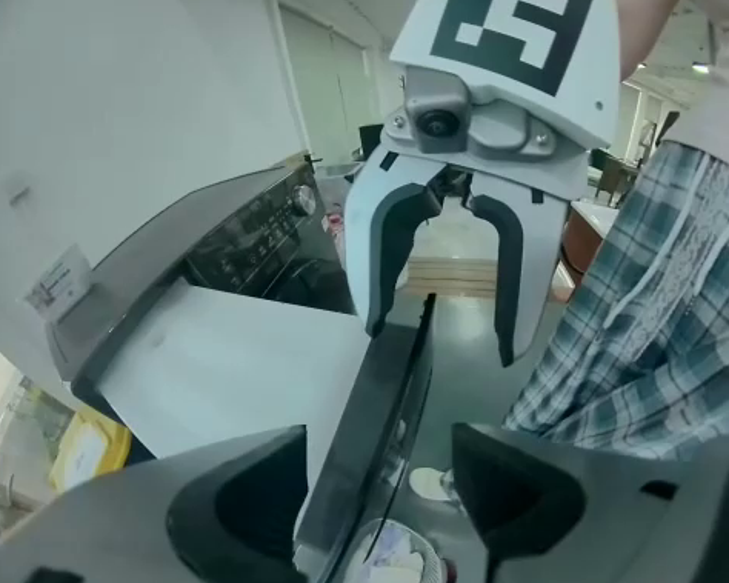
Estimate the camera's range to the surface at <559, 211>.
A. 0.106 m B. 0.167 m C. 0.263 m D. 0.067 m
A
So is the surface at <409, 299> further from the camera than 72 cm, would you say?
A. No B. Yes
B
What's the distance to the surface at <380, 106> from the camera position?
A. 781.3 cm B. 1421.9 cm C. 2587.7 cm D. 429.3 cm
D
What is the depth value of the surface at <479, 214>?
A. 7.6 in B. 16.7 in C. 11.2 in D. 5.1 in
D
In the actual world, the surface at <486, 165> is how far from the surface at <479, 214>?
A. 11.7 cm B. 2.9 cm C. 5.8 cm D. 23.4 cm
B
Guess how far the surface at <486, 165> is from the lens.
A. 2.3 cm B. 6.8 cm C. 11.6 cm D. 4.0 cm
C
